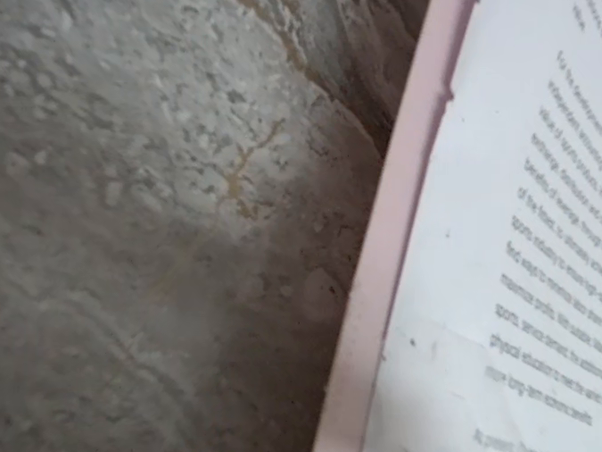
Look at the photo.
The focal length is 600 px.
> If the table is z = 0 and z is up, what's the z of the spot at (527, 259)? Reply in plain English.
Its height is 1.9 centimetres.
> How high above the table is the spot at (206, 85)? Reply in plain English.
It's 0.0 centimetres up.
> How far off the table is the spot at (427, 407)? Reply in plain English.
Its height is 1.8 centimetres.
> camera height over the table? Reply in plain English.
It's 9.4 centimetres up.
